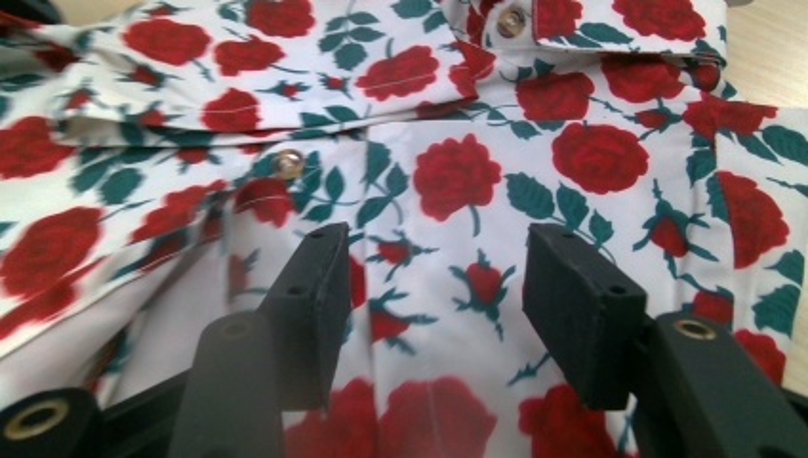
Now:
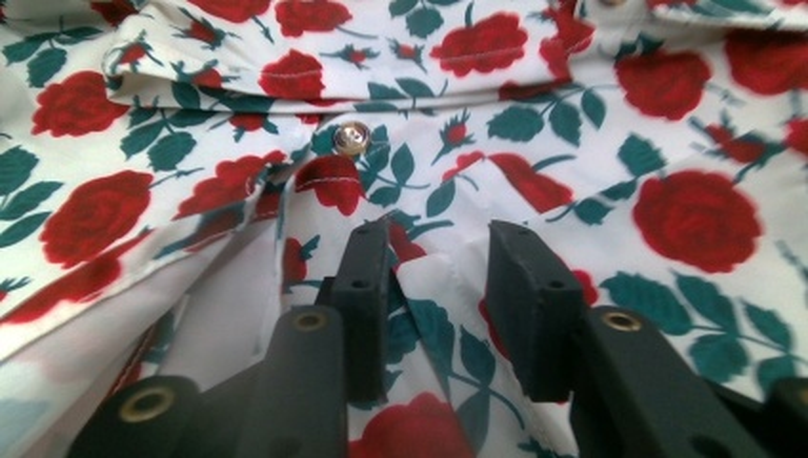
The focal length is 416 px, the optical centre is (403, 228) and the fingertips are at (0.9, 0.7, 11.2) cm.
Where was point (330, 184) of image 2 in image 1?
[265, 205]
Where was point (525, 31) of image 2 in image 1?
[436, 60]
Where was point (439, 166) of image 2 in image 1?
[367, 183]
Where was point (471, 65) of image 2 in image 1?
[391, 91]
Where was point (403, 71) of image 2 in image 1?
[331, 100]
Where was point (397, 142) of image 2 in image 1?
[329, 165]
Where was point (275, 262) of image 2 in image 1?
[218, 276]
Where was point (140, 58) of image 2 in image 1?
[85, 102]
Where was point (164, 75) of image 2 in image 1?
[110, 117]
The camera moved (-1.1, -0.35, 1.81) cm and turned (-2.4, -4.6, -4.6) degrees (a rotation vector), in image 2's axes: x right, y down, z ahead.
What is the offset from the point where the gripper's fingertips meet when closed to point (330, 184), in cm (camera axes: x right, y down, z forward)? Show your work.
Match in image 1: (265, 205)
Lens distortion: small
Without the rotation = (265, 205) rotated by (2.4, 4.6, 4.6) degrees = (304, 179)
Disparity in x = 304 - 330 = -26 px
Pixels from centre = 304 - 403 = -99 px
Depth = (focal length * move right - pixels from centre * move ahead) / disparity = (416 * (-1.1) - (-99) * 1.81) / (-26) = (-457.6 - (-179.19)) / (-26) = -278.41 / (-26) = 10.7 cm
Right of the camera = (x - centre x) * depth / focal length = (330 - 403) * 10.7 / 416 = -1.9 cm
Down from the camera = (y - centre y) * depth / focal length = (184 - 228) * 10.7 / 416 = -1.1 cm
From the fingertips = (right, down, depth) - fingertips = (-1.9, -1.1, 10.7) - (0.9, 0.7, 11.2) = (-2.8, -1.8, -0.5) cm
Would closing now pinch that exact spot? no
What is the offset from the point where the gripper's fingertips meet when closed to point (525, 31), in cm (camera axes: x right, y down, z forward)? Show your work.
Match in image 1: (436, 60)
Lens distortion: small
Without the rotation = (436, 60) rotated by (2.4, 4.6, 4.6) degrees = (485, 42)
Disparity in x = 485 - 525 = -40 px
Pixels from centre = 485 - 403 = 82 px
Depth = (focal length * move right - pixels from centre * move ahead) / disparity = (416 * (-1.1) - 82 * 1.81) / (-40) = (-457.6 - 148.42) / (-40) = -606.02 / (-40) = 15.2 cm
Right of the camera = (x - centre x) * depth / focal length = (525 - 403) * 15.2 / 416 = 4.5 cm
Down from the camera = (y - centre y) * depth / focal length = (31 - 228) * 15.2 / 416 = -7.2 cm
From the fingertips = (right, down, depth) - fingertips = (4.5, -7.2, 15.2) - (0.9, 0.7, 11.2) = (3.6, -7.9, 4.0) cm
Would closing now pinch that exact spot? no
